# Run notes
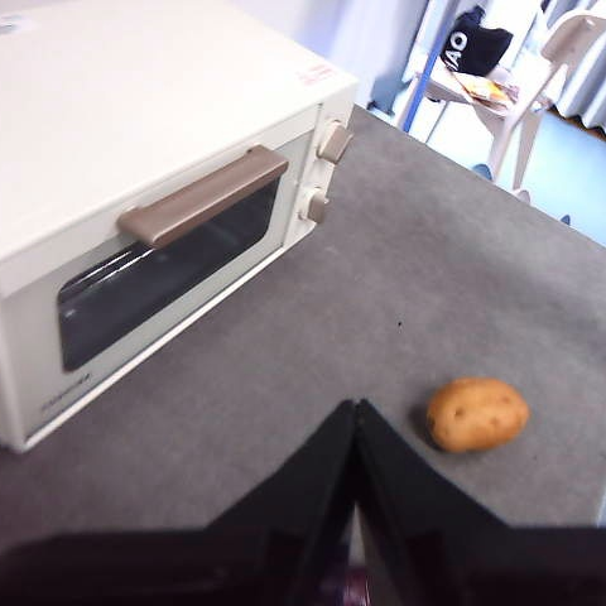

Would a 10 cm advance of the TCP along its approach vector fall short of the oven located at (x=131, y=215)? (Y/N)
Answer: Y
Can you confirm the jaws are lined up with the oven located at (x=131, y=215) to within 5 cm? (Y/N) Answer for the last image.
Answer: N
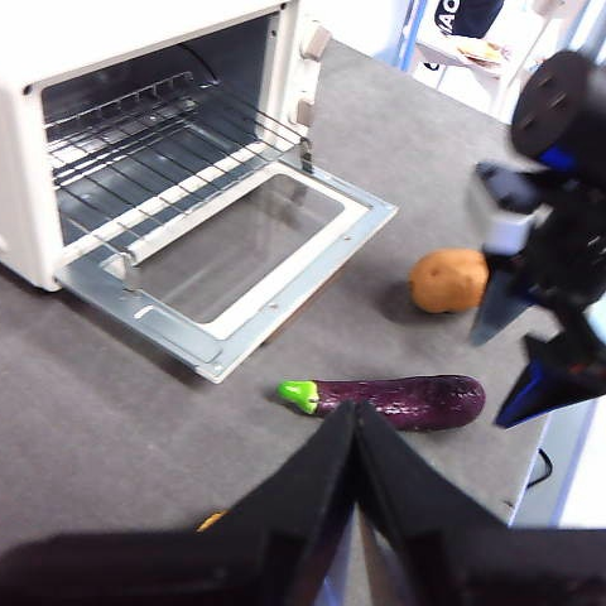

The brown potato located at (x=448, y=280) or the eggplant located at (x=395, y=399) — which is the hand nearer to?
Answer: The eggplant
